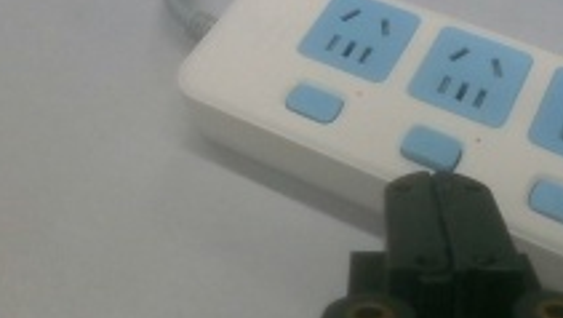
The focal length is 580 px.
I need the actual distance from pixel (222, 271) to pixel (273, 137), not the on-screen one.
48 millimetres
Give the 3D distance separating pixel (214, 236) and pixel (313, 86).
61 millimetres
What's the depth to pixel (273, 137)?
190 millimetres
